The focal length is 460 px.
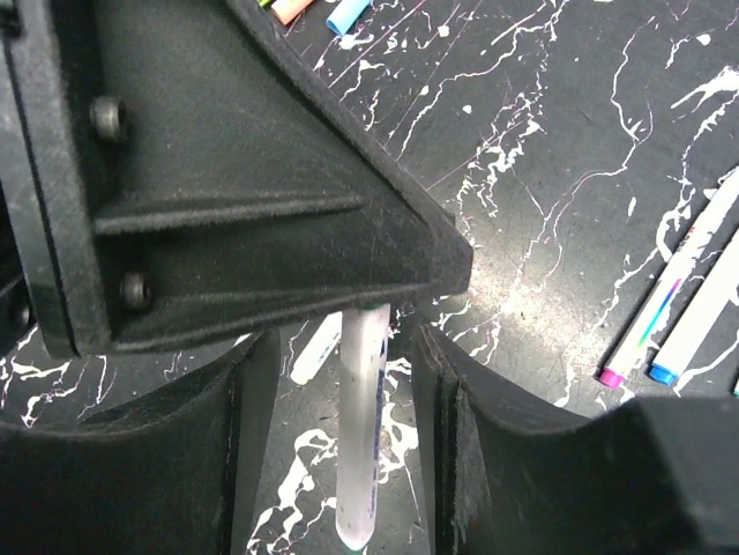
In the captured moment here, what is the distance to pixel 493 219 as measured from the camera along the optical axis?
24.8cm

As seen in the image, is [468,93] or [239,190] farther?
[468,93]

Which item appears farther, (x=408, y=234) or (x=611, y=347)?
(x=611, y=347)

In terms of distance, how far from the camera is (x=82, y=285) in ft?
0.236

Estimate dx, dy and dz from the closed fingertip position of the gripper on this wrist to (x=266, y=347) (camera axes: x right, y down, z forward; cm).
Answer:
(-2.1, 0.1, -2.4)

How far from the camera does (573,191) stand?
242 mm

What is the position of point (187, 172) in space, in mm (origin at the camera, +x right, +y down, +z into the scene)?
(-33, -20, 82)

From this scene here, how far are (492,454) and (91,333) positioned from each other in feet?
0.218

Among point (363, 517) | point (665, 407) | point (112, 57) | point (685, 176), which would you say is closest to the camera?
point (665, 407)

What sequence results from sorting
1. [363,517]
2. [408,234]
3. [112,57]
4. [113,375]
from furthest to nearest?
[113,375]
[363,517]
[408,234]
[112,57]

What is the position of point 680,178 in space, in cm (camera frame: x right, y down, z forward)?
(16.2, -5.4, 23.4)

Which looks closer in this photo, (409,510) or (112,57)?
(112,57)

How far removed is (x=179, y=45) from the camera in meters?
0.074

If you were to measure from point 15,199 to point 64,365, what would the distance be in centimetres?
27.3

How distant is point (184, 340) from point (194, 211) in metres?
0.024

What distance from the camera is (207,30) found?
74 mm

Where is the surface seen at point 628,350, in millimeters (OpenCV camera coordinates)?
(130, 35, 226)

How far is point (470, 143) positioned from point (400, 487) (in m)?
0.194

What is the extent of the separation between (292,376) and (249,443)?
0.156 metres

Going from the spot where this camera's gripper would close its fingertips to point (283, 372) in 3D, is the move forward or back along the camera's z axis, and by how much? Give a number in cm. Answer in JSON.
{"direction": "forward", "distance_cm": 11.3}

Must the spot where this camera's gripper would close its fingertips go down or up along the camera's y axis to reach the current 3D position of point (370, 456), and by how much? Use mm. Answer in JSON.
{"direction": "down", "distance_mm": 31}

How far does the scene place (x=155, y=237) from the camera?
8.5 centimetres

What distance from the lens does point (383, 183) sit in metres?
0.094

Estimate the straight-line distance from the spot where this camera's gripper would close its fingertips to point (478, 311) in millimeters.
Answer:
119

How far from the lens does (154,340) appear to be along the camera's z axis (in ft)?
0.264

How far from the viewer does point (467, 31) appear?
0.256 m
